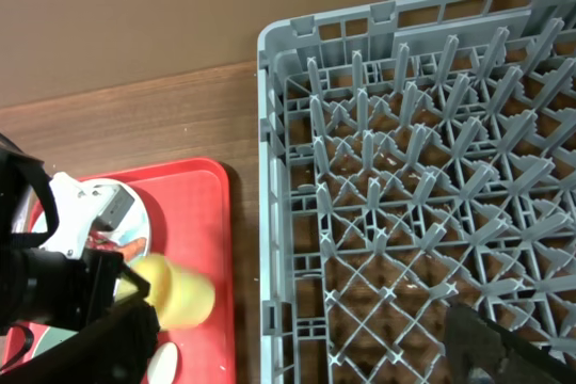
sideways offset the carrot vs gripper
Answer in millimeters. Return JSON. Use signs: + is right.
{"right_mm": -210}

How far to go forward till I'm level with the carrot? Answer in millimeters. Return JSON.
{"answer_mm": 290}

